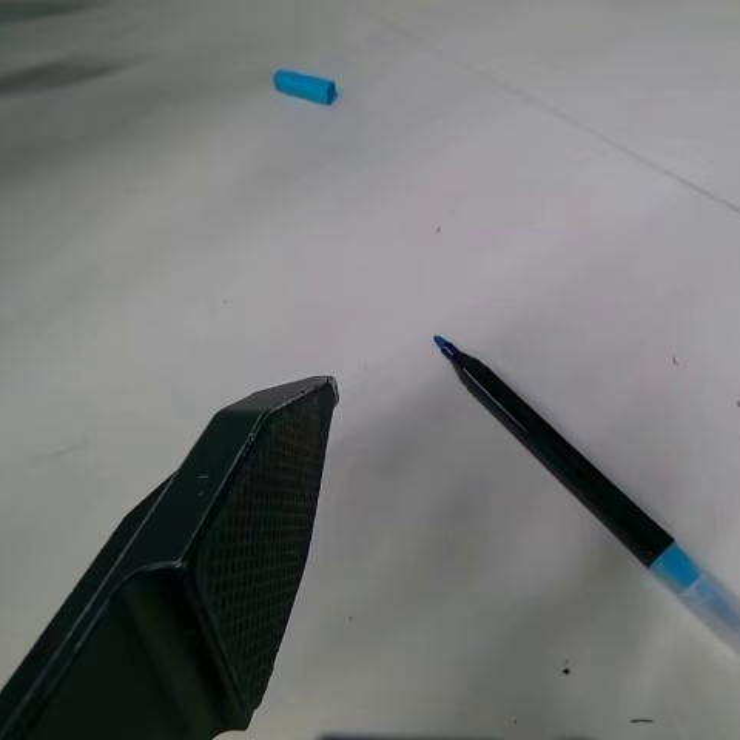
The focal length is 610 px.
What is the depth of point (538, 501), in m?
0.192
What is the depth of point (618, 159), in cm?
32.2
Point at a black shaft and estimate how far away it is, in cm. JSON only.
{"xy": [585, 481], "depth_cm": 19.4}
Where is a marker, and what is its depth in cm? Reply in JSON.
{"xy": [637, 531], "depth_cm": 18.4}
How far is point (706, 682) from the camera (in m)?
0.160
